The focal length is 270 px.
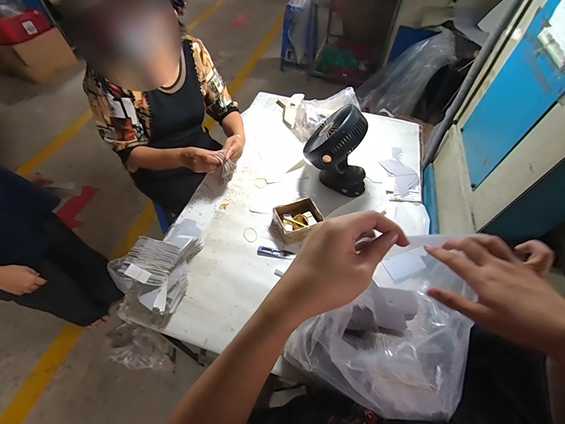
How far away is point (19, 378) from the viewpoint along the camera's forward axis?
130.7cm

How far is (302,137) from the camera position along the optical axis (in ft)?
3.167

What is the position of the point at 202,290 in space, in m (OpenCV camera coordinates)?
(-0.205, 0.202, 0.684)

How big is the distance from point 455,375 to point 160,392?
140.4 cm

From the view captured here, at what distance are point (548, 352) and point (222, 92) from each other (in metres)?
1.059

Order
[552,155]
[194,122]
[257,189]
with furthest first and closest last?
[194,122], [257,189], [552,155]

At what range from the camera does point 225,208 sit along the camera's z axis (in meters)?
0.840

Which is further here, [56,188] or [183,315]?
[56,188]

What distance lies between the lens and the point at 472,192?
63.3 centimetres

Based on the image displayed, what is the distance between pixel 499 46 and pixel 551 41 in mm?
223

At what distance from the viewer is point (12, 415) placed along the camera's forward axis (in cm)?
121.6

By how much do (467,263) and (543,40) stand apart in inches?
19.25

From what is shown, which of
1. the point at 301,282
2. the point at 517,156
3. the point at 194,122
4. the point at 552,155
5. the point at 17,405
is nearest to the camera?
the point at 301,282

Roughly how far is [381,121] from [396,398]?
101.8cm

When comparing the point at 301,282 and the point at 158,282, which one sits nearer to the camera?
the point at 301,282

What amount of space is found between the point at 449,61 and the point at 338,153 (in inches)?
67.22

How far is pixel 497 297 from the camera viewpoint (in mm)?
309

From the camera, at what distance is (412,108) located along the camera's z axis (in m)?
2.340

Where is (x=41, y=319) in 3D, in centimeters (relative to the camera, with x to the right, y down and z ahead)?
(-129.1, 57.7, 142.5)

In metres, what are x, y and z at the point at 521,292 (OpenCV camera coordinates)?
(0.268, 0.090, 0.299)

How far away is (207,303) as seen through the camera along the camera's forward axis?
2.178 ft

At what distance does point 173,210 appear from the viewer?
40.39 inches

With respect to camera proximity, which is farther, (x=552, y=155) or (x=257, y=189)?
(x=257, y=189)
